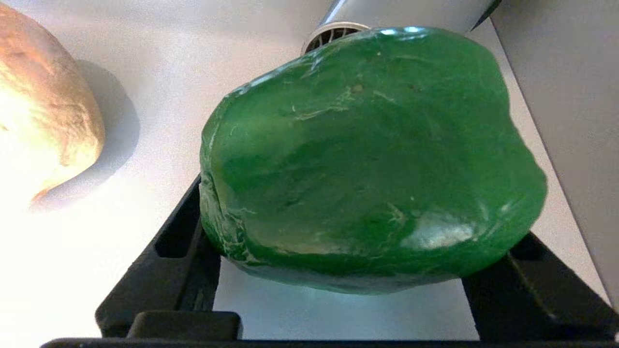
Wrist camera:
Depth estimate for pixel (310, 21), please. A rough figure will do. 18 cm
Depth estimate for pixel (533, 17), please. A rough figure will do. 16 cm
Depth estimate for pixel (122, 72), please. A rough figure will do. 14 cm
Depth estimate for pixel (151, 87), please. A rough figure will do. 14 cm
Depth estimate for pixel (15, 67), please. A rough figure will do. 10 cm
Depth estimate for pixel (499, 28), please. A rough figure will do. 19 cm
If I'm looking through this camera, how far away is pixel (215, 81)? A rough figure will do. 15 cm
